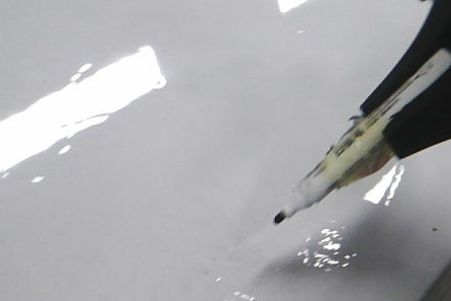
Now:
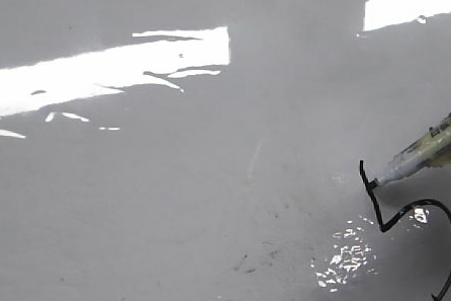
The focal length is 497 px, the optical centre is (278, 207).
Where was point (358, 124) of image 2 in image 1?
[267, 154]
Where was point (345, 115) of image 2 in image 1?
[251, 150]
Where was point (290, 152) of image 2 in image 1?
[205, 205]
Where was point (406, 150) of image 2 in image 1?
[311, 174]
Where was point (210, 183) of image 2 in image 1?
[131, 263]
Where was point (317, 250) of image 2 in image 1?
[255, 292]
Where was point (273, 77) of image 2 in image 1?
[169, 137]
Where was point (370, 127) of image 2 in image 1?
[280, 153]
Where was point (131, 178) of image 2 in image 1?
[48, 285]
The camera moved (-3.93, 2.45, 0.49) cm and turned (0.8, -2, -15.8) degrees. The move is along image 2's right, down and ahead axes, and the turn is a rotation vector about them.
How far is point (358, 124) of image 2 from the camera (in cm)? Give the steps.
Same point in image 1: (267, 154)
Lens distortion: small
Without the rotation = (267, 154) rotated by (-0.8, 2, 15.8) degrees = (298, 162)
Parallax in x = 298 - 358 = -60 px
Pixels from centre = 298 - 278 = 20 px
Depth = (focal length × move right - pixels from centre × move ahead) / parallax = (497 × (-3.93) - 20 × 0.49) / (-60) = (-1953.21 - 9.8) / (-60) = -1963.01 / (-60) = 32.7 cm
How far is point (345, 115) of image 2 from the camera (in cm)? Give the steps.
Same point in image 1: (251, 150)
Lens distortion: small
Without the rotation = (251, 150) rotated by (-0.8, 2, 15.8) degrees = (284, 154)
Parallax in x = 284 - 345 = -61 px
Pixels from centre = 284 - 278 = 6 px
Depth = (focal length × move right - pixels from centre × move ahead) / parallax = (497 × (-3.93) - 6 × 0.49) / (-61) = (-1953.21 - 2.94) / (-61) = -1956.15 / (-61) = 32.1 cm
